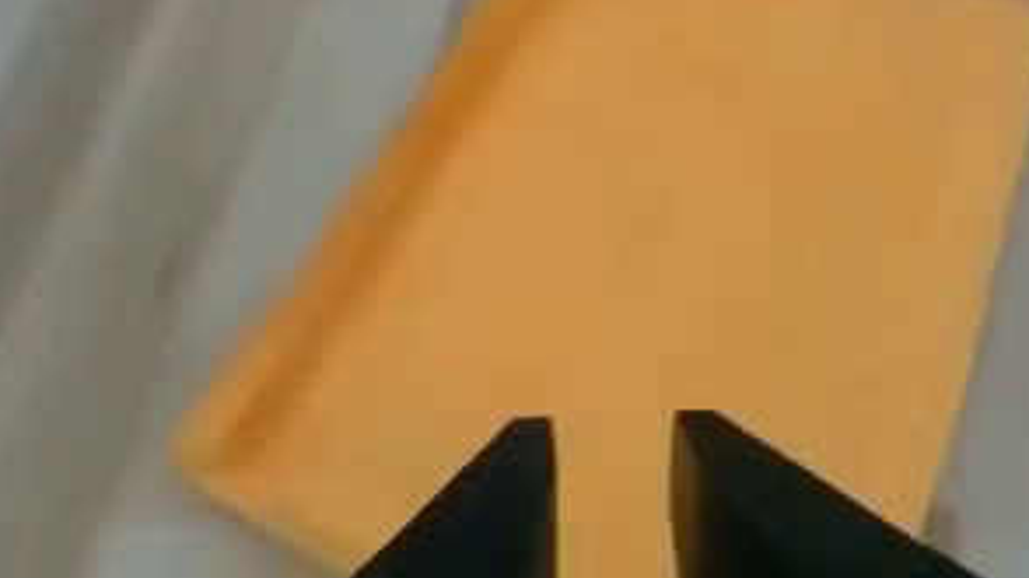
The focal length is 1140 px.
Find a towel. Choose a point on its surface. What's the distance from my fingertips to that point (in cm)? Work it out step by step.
Where the fingertips would meet: at (605, 465), depth ≈ 11.0 cm
Towel: at (666, 222), depth ≈ 28.7 cm
Forward = object depth - fingertip depth = 28.7 - 11.0 = 17.7 cm
Right of the fingertips ≈ 3.2 cm
Down from the fingertips ≈ -3.0 cm
Distance = sqrt(forward^2 + right^2 + down^2) = sqrt(17.7^2 + 3.2^2 + (-3.0)^2) = 18.2 cm
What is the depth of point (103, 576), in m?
0.247
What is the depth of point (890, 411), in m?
0.257
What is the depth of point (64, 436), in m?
0.266
